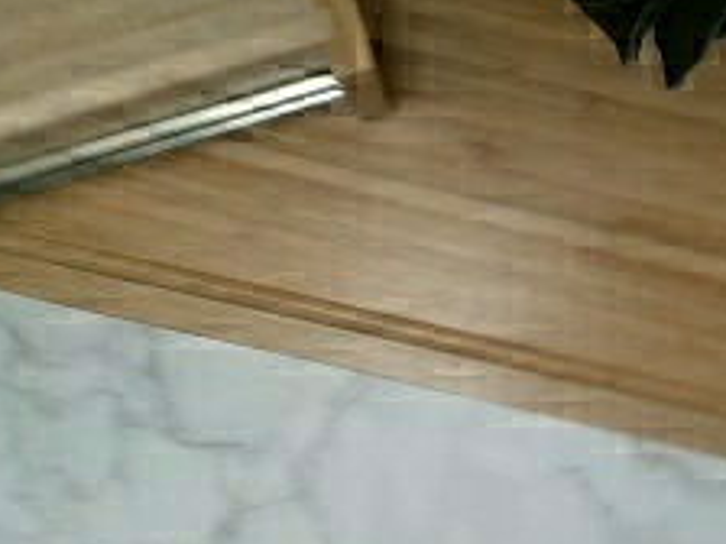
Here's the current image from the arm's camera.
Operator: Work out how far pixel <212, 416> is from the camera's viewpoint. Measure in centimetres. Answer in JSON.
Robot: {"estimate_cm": 41.7}
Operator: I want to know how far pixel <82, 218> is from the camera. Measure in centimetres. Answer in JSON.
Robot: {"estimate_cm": 40.6}
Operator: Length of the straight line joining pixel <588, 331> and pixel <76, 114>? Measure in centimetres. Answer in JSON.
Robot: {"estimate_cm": 20.4}
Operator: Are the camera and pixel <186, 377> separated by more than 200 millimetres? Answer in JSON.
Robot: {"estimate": true}
